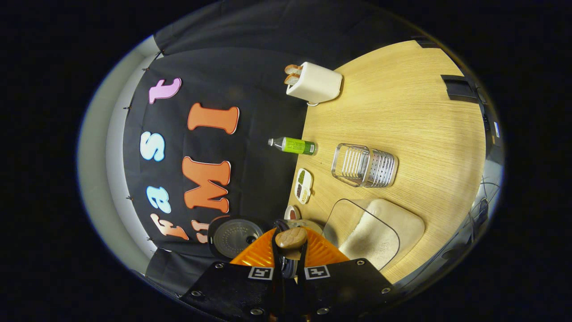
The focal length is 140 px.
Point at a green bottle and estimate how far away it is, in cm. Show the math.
Pixel: (288, 144)
Opposite edges: (268, 141), (316, 148)
Size in pixels = √((316 − 268)² + (148 − 141)²) = 49 px
Actual size ≈ 20.3 cm
Depth = focal length × actual size / size in pixels = 140 × 20.3 / 49 = 58.0 cm
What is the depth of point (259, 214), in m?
0.885
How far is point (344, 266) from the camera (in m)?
0.059
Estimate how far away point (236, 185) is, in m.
0.800
